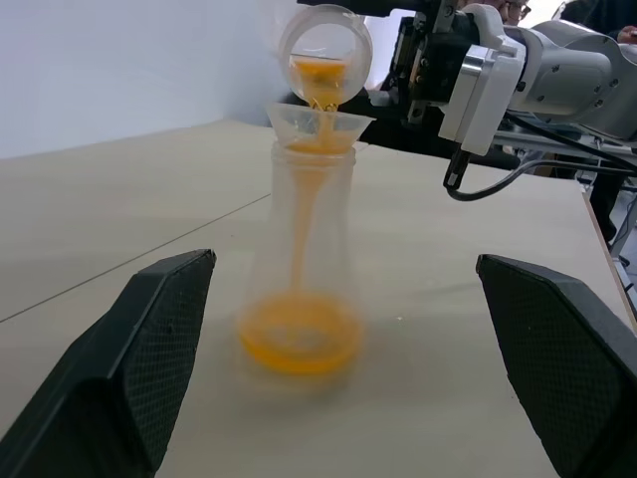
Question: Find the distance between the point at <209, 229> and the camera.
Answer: Close to 16.1 inches.

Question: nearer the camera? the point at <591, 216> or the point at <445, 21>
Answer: Going with the point at <445, 21>.

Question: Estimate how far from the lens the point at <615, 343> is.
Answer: Depth: 2.4 inches.

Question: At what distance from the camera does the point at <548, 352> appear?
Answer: That's 2.9 inches.

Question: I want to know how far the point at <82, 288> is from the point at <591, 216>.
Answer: My estimate is 25.2 inches.

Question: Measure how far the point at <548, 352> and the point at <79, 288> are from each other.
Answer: Best guess: 12.5 inches.

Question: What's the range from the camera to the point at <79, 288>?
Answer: I'd estimate 11.6 inches.

